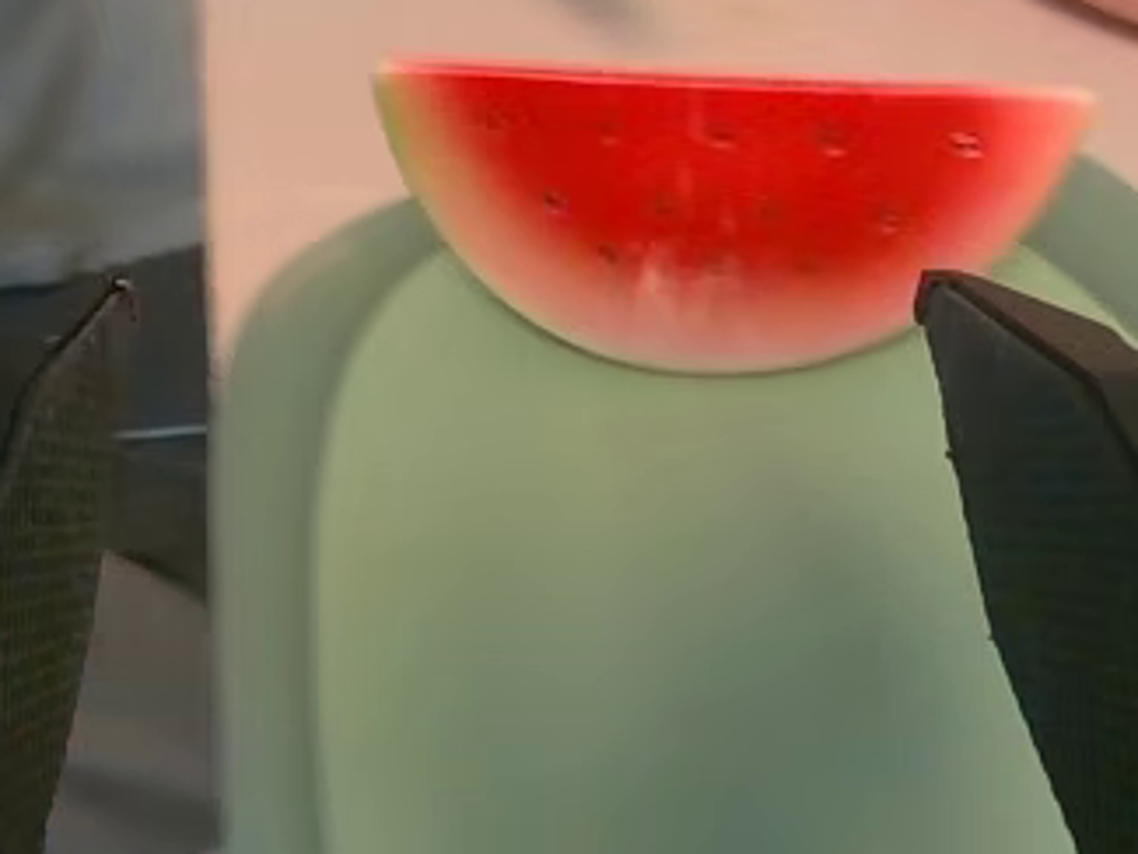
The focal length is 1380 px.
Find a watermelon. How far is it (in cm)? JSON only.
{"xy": [723, 225], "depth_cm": 26.0}
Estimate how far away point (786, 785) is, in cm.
21.9
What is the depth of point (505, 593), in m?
0.250
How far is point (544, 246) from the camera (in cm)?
27.0
